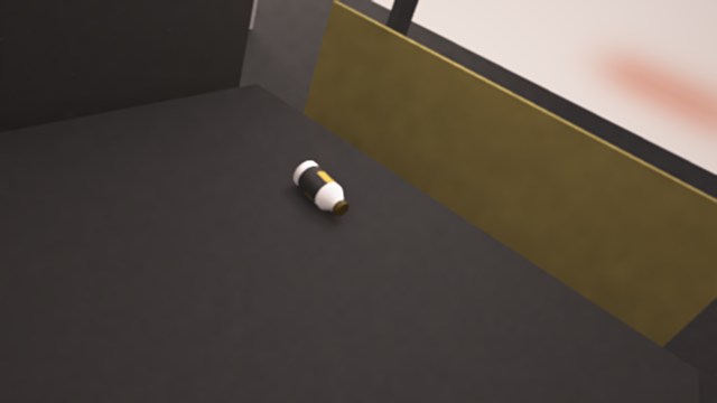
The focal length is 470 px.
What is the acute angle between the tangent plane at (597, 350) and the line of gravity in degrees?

90°

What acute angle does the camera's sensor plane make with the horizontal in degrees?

56°

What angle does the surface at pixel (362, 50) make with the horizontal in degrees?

90°

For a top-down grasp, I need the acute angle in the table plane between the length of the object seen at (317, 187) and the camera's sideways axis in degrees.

49°

